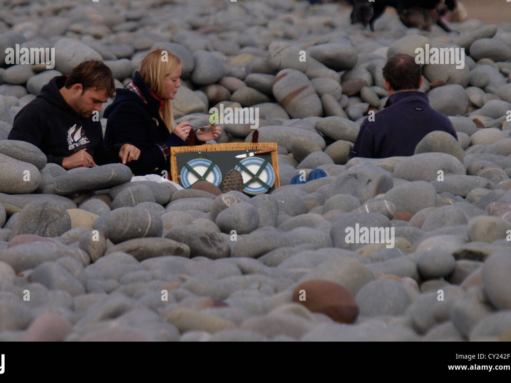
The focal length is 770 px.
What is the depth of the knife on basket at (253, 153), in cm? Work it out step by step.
Edge pixels: (235, 156), (277, 149)
True span: about 28.2 cm
Span in pixels = sqrt((277 - 235)^2 + (156 - 149)^2) = 43 px
Distance from the camera = focal length * true span / span in pixels = 770 * 28.2 / 43 = 505.0 cm
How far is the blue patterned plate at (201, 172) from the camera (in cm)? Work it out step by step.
Edge pixels: (179, 175), (222, 175)
True span: about 28.5 cm
Span in pixels = 222 - 179 = 43 px
Distance from the camera = focal length * true span / span in pixels = 770 * 28.5 / 43 = 510.3 cm
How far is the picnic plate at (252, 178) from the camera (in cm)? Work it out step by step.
Edge pixels: (235, 169), (273, 169)
True span: about 24.9 cm
Span in pixels = 273 - 235 = 38 px
Distance from the camera = focal length * true span / span in pixels = 770 * 24.9 / 38 = 504.6 cm
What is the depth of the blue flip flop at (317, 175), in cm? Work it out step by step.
Edge pixels: (308, 179), (327, 174)
True span: about 13.7 cm
Span in pixels = sqrt((327 - 308)^2 + (179 - 174)^2) = 20 px
Distance from the camera = focal length * true span / span in pixels = 770 * 13.7 / 20 = 527.5 cm
